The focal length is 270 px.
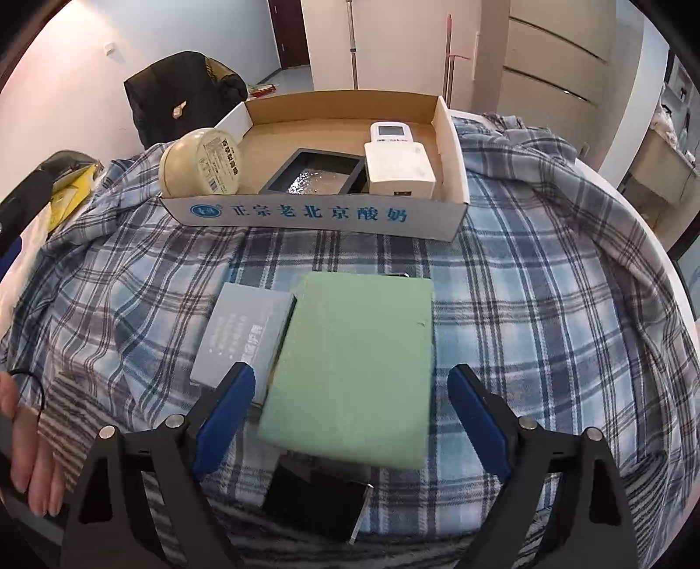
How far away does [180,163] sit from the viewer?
0.518 ft

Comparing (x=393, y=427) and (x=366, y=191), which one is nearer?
(x=393, y=427)

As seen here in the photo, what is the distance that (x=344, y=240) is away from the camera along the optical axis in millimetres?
186

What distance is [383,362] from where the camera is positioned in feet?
0.38

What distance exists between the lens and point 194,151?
15.5cm

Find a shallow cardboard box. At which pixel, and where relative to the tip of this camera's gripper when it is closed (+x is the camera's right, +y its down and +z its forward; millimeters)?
(315, 216), offset (-24, -88, 47)

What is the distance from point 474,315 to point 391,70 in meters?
1.55

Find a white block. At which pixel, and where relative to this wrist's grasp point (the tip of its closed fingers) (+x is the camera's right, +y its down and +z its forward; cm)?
(398, 168), offset (3.2, -11.9, 3.6)

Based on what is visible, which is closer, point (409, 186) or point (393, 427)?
point (393, 427)

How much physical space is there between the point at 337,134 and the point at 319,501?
0.999 ft

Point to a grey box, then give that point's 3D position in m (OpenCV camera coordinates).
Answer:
[240,332], at (-0.057, 0.021, 0.134)

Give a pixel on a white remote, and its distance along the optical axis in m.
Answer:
(389, 131), 0.225 m

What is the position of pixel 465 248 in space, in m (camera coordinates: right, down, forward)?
(0.082, -0.031, 0.176)

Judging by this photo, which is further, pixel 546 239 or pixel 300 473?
pixel 546 239

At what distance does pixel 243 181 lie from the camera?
226 mm

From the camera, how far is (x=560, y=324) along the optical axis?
0.14 m

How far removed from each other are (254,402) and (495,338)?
13.8 centimetres

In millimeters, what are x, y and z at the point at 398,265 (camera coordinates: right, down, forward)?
(32, -17, 172)

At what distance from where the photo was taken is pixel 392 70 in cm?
108.8

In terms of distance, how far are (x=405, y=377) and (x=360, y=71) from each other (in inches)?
63.57

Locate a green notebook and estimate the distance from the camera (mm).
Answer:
(354, 363), 116 mm

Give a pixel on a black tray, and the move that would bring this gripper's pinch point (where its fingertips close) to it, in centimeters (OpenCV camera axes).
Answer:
[315, 177], offset (-3.0, -13.7, 8.9)

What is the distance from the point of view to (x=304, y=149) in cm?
21.4
